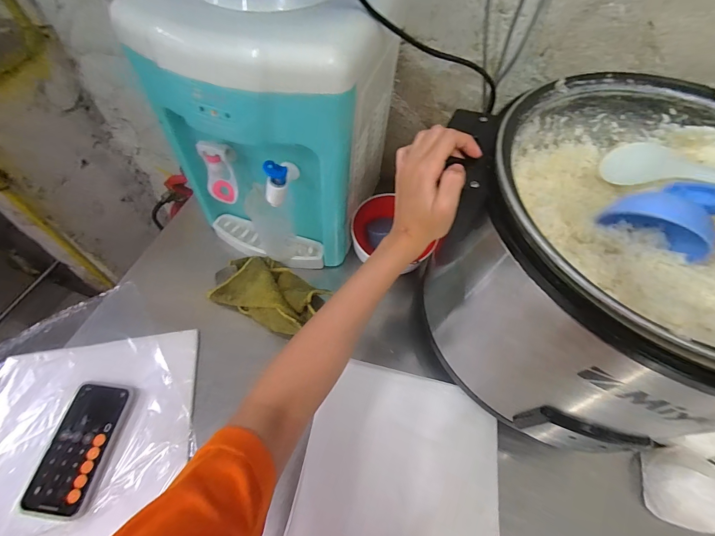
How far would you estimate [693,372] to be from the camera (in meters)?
0.259

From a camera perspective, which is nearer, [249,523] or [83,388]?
[249,523]

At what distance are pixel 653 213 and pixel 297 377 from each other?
39.6 centimetres

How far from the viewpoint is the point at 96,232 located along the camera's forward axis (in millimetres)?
1052

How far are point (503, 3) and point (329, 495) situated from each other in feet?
2.219

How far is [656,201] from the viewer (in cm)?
36.3

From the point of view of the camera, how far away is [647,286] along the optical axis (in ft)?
1.166

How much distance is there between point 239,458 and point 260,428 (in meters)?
0.033

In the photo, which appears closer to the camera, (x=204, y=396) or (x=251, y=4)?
(x=251, y=4)

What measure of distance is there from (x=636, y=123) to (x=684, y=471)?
0.427m

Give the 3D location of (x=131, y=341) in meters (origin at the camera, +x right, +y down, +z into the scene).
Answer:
(-0.352, 0.114, 0.515)

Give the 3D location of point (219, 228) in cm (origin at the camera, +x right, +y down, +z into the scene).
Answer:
(-25.6, -7.3, 62.0)

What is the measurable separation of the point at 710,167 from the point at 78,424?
0.837m

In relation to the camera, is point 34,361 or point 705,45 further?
point 34,361

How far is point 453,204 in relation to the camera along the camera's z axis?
312 mm

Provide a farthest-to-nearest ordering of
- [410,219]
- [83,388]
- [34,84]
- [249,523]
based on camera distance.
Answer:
1. [34,84]
2. [83,388]
3. [410,219]
4. [249,523]

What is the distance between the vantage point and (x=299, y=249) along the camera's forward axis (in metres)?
0.584

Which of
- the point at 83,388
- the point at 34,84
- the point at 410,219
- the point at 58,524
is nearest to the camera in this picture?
the point at 410,219

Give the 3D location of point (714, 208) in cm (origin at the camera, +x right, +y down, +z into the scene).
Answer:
(33.3, -5.5, 33.2)

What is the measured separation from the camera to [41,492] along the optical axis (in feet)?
1.286

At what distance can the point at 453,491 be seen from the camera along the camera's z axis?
1.441 ft

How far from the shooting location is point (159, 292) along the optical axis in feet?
1.901

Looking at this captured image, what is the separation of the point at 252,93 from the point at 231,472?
0.322 m
